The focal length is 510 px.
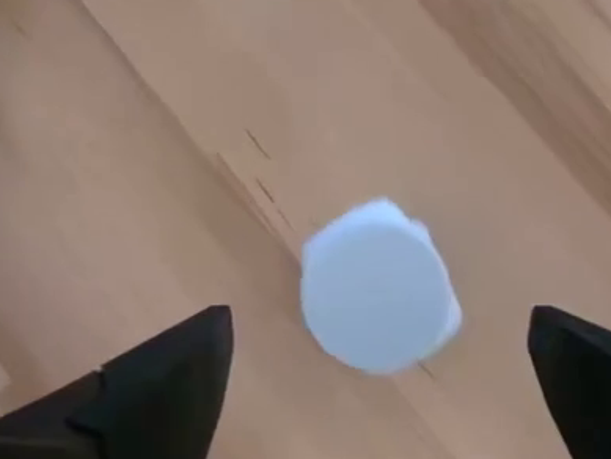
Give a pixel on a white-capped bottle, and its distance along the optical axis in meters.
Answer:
(379,288), 0.137 meters

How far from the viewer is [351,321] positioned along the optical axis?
13.8cm

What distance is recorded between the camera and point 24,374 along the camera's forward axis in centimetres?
24.3

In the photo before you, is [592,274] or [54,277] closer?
[592,274]

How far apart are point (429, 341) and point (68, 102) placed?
0.20 metres

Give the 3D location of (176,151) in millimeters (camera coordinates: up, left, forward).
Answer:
(35, 57, 233)

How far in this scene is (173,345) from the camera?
0.278ft

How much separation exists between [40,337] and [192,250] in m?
0.08

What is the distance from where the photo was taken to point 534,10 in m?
0.20

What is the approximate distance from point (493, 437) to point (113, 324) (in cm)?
17.2

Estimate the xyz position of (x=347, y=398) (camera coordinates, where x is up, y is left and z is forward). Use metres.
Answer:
(-0.071, -0.018, 0.213)

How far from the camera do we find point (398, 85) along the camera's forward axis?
8.44 inches

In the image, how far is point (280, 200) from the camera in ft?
0.73

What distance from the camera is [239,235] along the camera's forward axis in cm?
22.5

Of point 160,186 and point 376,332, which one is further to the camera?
point 160,186

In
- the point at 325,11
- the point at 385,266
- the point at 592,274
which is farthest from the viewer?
the point at 325,11

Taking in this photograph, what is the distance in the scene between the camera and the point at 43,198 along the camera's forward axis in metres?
0.24

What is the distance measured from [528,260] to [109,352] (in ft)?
0.61
